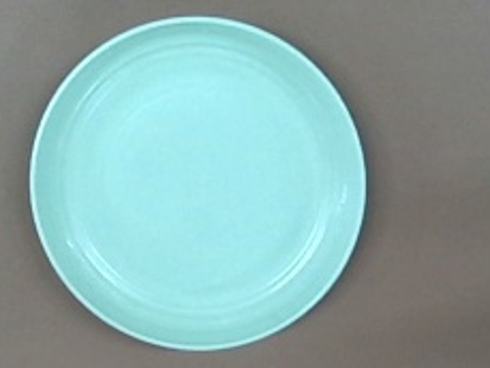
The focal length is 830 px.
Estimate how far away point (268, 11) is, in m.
0.488
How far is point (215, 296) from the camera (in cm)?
52.8
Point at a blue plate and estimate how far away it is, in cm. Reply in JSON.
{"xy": [200, 163], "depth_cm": 50.7}
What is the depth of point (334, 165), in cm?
50.0
